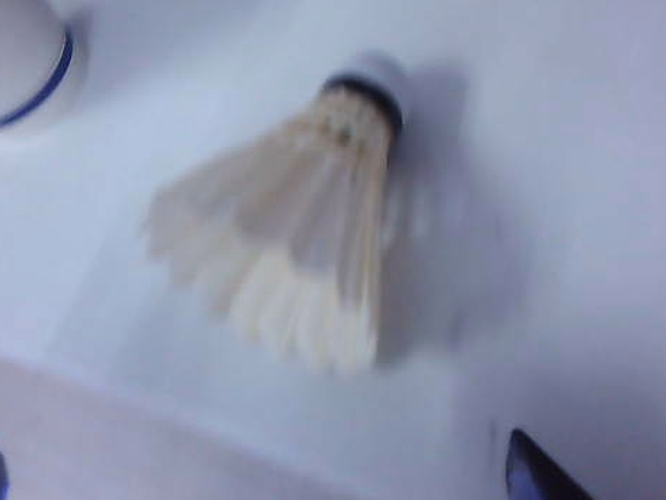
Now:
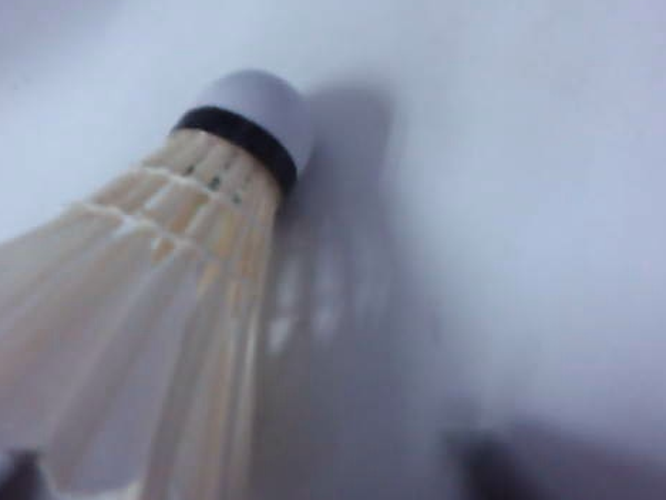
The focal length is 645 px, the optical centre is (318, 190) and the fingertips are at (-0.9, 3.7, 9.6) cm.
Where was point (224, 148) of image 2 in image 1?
[358, 98]
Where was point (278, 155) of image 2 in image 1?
[392, 107]
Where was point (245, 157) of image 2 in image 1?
[371, 105]
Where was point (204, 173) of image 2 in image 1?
[347, 113]
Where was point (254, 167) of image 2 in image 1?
[377, 113]
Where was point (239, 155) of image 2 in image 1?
[368, 104]
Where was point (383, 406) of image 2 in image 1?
[463, 276]
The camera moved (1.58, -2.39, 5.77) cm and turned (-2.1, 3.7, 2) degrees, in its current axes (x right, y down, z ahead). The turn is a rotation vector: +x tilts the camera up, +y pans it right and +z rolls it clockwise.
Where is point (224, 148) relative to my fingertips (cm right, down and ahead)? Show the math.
Same point in image 1: (358, 98)
Lens distortion: small
Corrected for the turn = (358, 98) rotated by (2.1, -3.7, -2) degrees = (313, 73)
Parallax in x = 313 - 224 = 89 px
Pixels from centre = 313 - 318 = -5 px
Depth = (focal length * move right - pixels from centre * move ahead) / parallax = (645 * 1.58 - (-5) * 5.77) / 89 = (1019.1 - (-28.85)) / 89 = 1047.95 / 89 = 11.8 cm
Right of the camera = (x - centre x) * depth / focal length = (224 - 318) * 11.8 / 645 = -1.7 cm
Down from the camera = (y - centre y) * depth / focal length = (148 - 190) * 11.8 / 645 = -0.8 cm
From the fingertips = (right, down, depth) - fingertips = (-1.7, -0.8, 11.8) - (-0.9, 3.7, 9.6) = (-0.8, -4.5, 2.2) cm
Is that point where the fingertips would close? no
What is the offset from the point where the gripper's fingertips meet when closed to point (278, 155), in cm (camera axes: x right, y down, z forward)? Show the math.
Same point in image 1: (392, 107)
Lens distortion: small
Corrected for the turn = (392, 107) rotated by (2.1, -3.7, -2) degrees = (347, 82)
Parallax in y = 82 - 155 = -73 px
Pixels from centre = 82 - 190 = -108 px
Depth = (focal length * move down - pixels from centre * move ahead) / parallax = (645 * (-2.39) - (-108) * 5.77) / (-73) = (-1541.55 - (-623.16)) / (-73) = -918.39 / (-73) = 12.6 cm
Right of the camera = (x - centre x) * depth / focal length = (278 - 318) * 12.6 / 645 = -0.8 cm
Down from the camera = (y - centre y) * depth / focal length = (155 - 190) * 12.6 / 645 = -0.7 cm
From the fingertips = (right, down, depth) - fingertips = (-0.8, -0.7, 12.6) - (-0.9, 3.7, 9.6) = (0.1, -4.4, 3.0) cm
Is that point where the fingertips would close? no
